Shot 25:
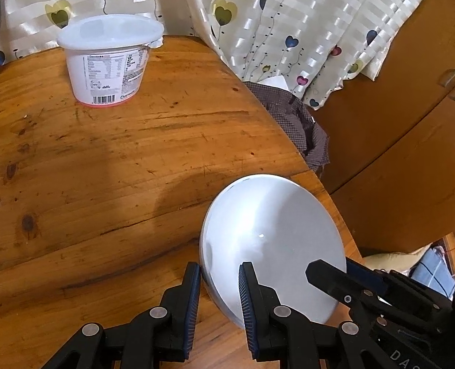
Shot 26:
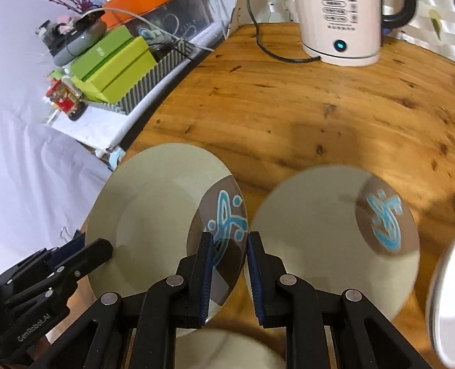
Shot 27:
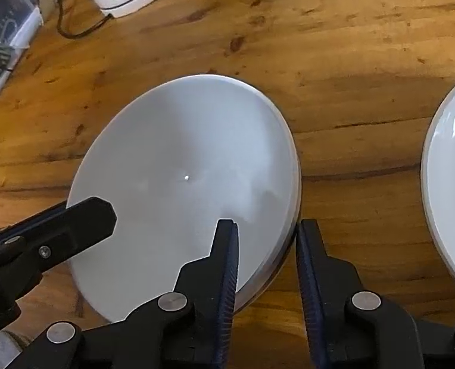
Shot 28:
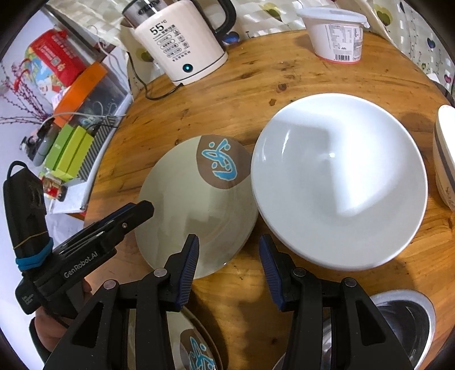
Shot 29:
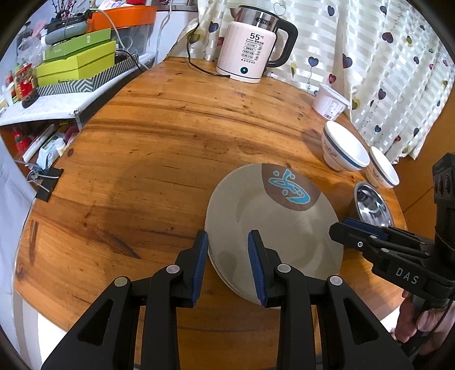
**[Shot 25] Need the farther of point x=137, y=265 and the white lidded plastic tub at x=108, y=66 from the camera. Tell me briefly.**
The white lidded plastic tub at x=108, y=66, I'd say.

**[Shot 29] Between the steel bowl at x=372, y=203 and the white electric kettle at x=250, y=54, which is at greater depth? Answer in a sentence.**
The white electric kettle is deeper.

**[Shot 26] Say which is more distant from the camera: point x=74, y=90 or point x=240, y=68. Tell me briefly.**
Farther: point x=74, y=90

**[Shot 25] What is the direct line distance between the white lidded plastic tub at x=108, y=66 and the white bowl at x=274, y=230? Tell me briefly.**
Straight line: 21.7 cm.

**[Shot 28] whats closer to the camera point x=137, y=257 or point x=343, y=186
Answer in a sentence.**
Point x=343, y=186 is closer.

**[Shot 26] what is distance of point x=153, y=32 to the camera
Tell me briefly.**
Estimated at 40.0 cm.

